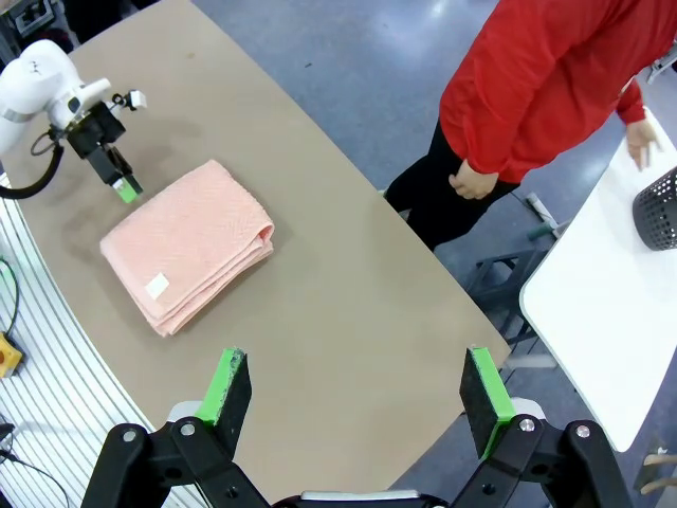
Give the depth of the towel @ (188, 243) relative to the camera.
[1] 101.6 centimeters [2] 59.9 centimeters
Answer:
[2] 59.9 centimeters
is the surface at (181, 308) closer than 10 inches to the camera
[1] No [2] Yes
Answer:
[1] No
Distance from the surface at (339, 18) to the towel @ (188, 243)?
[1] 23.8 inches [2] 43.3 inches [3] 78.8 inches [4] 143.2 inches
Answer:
[3] 78.8 inches
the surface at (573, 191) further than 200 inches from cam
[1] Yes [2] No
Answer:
[2] No
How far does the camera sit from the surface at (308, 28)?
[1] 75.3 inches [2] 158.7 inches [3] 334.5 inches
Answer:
[1] 75.3 inches
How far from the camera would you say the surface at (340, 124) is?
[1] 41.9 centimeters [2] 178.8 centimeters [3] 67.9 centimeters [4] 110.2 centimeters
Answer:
[2] 178.8 centimeters
